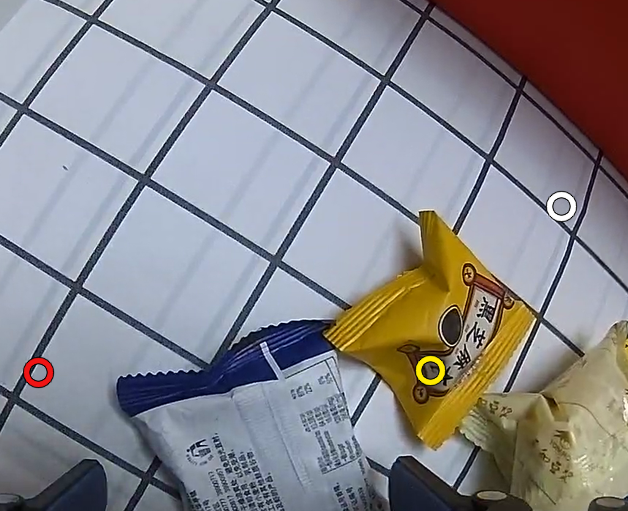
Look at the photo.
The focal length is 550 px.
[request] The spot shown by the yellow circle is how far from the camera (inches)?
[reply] 6.1
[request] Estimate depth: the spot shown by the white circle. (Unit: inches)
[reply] 7.9
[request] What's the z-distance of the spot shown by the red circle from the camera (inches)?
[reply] 5.6
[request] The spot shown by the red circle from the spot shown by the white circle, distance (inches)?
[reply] 7.6
